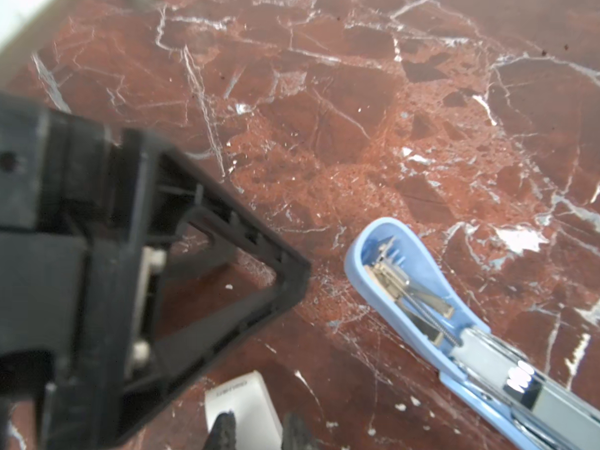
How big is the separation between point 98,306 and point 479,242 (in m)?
0.17

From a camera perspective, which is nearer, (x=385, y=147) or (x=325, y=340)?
(x=325, y=340)

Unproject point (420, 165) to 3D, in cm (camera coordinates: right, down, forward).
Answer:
(6.7, -3.1, 20.4)

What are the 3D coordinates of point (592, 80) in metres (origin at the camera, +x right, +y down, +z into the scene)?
(0.185, -0.086, 0.248)

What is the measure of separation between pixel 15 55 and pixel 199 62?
8.19 inches

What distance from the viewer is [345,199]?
0.19 metres

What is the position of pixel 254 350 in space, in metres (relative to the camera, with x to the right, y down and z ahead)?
(-0.020, 0.051, 0.141)

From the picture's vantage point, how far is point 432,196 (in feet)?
0.63

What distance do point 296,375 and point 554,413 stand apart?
0.09 m

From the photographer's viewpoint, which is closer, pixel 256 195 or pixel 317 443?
pixel 317 443

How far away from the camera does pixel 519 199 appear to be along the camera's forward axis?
19.2 cm

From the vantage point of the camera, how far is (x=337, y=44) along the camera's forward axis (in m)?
0.27

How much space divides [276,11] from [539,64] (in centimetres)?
20.1

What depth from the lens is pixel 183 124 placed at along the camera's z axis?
0.717 ft

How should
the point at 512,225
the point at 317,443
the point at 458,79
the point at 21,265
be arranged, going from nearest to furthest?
the point at 21,265 → the point at 317,443 → the point at 512,225 → the point at 458,79

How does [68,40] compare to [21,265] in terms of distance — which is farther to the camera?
[68,40]

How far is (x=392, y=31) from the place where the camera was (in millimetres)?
282

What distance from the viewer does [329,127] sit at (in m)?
0.22

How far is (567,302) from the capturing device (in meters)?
0.16

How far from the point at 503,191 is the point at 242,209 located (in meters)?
0.16

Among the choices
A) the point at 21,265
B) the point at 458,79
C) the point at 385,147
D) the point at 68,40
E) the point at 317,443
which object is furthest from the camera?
the point at 68,40

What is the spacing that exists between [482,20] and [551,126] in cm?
11.6

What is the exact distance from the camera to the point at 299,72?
25.1 centimetres
